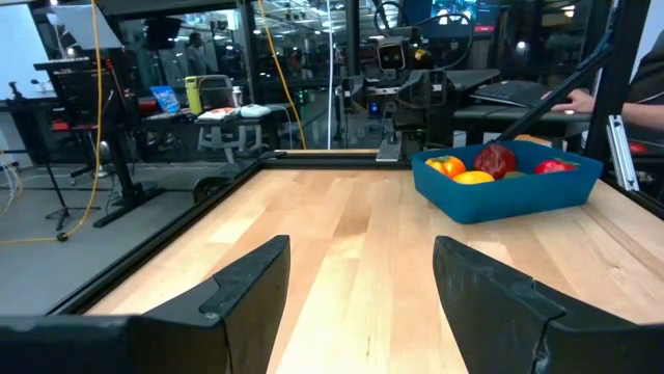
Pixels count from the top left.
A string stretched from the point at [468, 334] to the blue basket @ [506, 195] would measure 0.478 m.
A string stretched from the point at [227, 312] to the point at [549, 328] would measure 0.054 m.
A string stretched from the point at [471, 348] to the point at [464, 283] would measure 0.015 m.
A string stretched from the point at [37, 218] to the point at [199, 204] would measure 3.463 m.
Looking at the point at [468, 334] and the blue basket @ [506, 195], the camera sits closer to the point at [468, 334].
